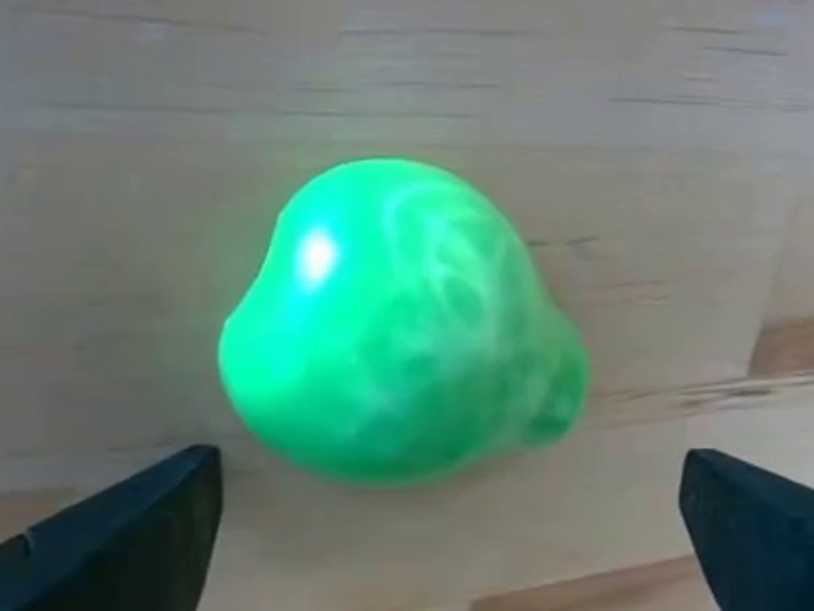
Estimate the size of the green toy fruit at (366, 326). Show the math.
Physical size ~ 4.5 cm
Opposite edges: (220, 373), (538, 273)
Size in pixels = sqrt((538 - 220)**2 + (373 - 273)**2) = 333 px
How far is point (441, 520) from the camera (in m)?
0.124
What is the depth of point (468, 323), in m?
0.085
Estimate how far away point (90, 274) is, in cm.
8.9
